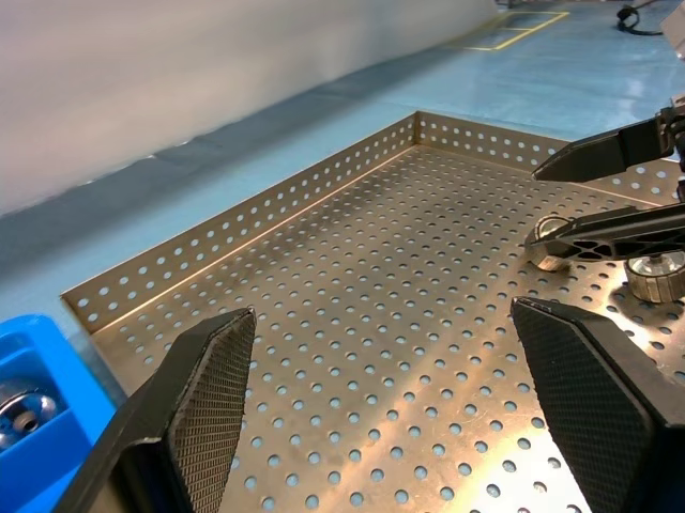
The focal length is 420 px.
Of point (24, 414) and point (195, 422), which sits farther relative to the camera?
point (24, 414)

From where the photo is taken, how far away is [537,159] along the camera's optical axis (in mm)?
396

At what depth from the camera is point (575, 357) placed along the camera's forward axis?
0.08 metres

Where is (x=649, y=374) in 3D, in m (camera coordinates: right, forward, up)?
(0.049, 0.066, -0.018)

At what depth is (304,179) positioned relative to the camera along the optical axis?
15.10 inches

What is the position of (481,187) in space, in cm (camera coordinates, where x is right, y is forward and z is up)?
(12.6, 38.6, 6.7)

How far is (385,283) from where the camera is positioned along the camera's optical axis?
29.4 cm

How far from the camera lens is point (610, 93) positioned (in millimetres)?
552

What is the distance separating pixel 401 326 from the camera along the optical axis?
10.41 inches

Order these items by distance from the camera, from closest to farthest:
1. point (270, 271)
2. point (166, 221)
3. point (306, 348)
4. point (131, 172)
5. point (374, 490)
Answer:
1. point (374, 490)
2. point (306, 348)
3. point (270, 271)
4. point (166, 221)
5. point (131, 172)

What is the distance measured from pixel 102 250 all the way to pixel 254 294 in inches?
6.88

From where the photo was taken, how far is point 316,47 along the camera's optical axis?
0.65 m

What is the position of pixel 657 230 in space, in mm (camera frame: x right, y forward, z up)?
(164, 218, 16)

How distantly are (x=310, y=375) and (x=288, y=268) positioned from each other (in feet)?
0.32

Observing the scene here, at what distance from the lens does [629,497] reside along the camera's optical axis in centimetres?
6.5

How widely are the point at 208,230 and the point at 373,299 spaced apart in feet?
0.47

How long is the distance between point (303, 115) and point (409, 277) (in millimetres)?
368

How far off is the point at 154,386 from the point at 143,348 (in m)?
0.23

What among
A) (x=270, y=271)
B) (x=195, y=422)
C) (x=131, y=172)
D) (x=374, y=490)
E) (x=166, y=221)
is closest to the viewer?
(x=195, y=422)

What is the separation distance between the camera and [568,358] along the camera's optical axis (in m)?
0.08

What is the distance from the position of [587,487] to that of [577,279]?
240 mm

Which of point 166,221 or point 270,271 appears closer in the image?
point 270,271
